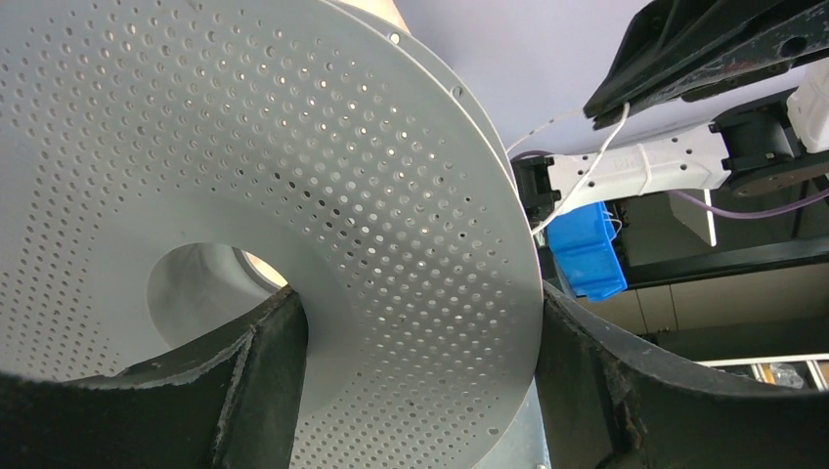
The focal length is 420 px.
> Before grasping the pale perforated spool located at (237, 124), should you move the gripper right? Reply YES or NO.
NO
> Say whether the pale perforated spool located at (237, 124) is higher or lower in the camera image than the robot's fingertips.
higher
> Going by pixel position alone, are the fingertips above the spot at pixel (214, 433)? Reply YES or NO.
YES
